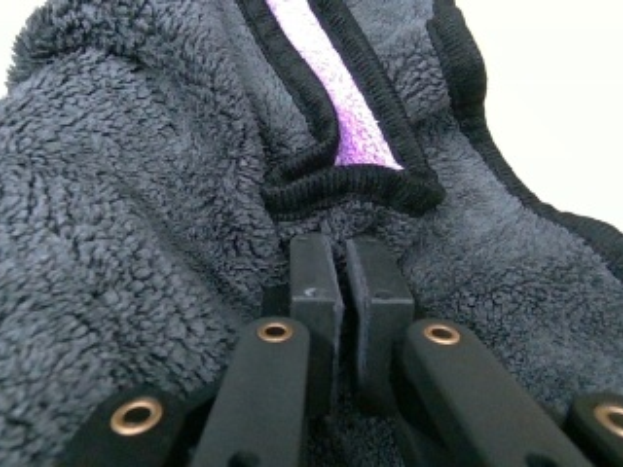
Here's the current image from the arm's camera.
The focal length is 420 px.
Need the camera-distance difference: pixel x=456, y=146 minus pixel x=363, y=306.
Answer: About 0.052 metres
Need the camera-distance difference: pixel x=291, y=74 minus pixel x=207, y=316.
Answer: About 0.028 metres
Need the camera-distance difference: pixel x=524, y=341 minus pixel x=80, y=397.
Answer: About 0.032 metres
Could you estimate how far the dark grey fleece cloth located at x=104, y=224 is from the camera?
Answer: About 0.074 metres
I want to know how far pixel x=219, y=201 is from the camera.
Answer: About 0.091 metres
